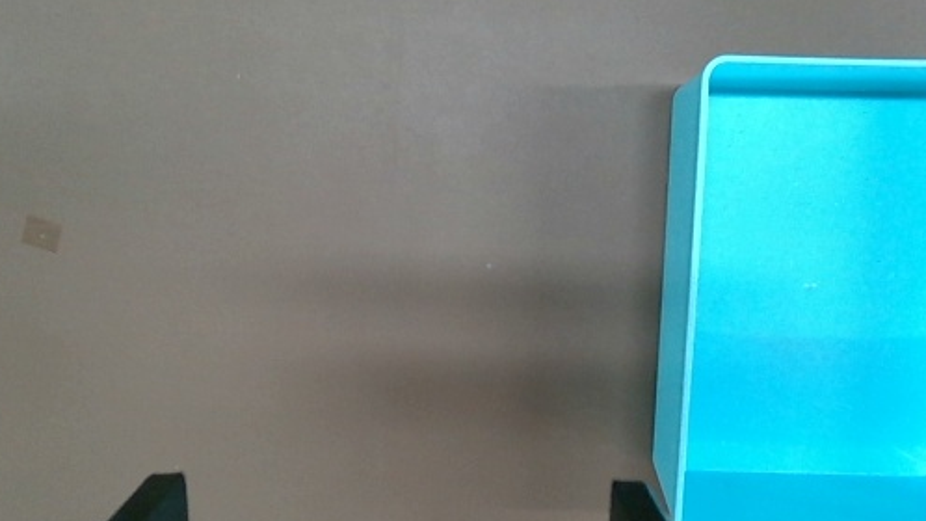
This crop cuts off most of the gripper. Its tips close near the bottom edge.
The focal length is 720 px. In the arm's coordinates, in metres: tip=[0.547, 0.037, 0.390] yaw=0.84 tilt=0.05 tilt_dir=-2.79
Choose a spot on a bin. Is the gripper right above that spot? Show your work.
Bin: pixel (681, 309)
Going straight down, the gripper lands at: (457, 266)
Error right in the image ≈ 0.154 m
Error up in the image ≈ -0.022 m
Image right, in the arm's axes = (cos(yaw), sin(yaw)) = (cos(0.84), sin(0.84)) = (0.667, 0.745)
Image up, in the arm's axes = (-sin(yaw), cos(yaw)) = (-0.745, 0.667)
Move = error right × image right + error up × image up = 0.154 × (0.667, 0.745) + (-0.022) × (-0.745, 0.667) = (0.119, 0.100) m
Goal = tip + move = (0.547, 0.037) + (0.119, 0.100) = (0.666, 0.137) m
Distance to move = √(0.119² + 0.100²) = 0.155 m
Lined up (within 0.02 m)? 0.155 ≥ 0.02, so no
